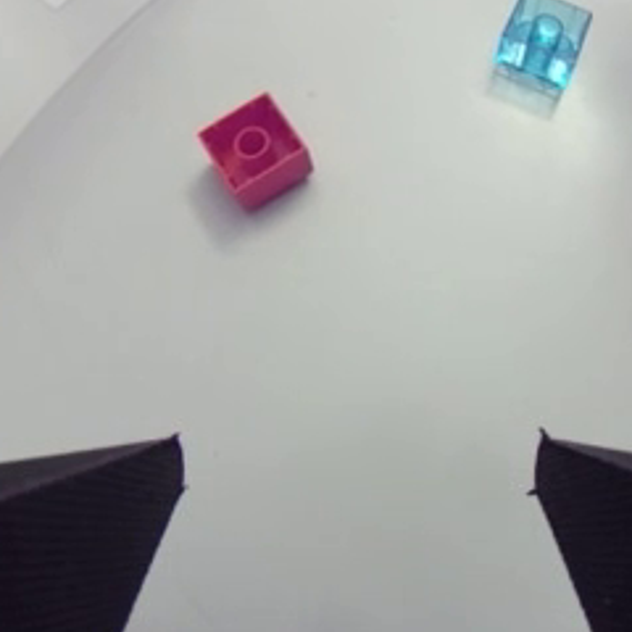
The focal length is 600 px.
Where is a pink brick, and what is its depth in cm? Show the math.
Pixel: (256, 148)
Endpoints: (222, 173), (294, 130)
Apparent size = √((294 − 222)² + (173 − 130)²) = 84 px
Real size ≈ 3.2 cm
Depth = focal length × real size / apparent size = 600 × 3.2 / 84 = 22.9 cm
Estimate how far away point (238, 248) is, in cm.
22.6
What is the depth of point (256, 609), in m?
0.195
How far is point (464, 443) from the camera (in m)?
0.204
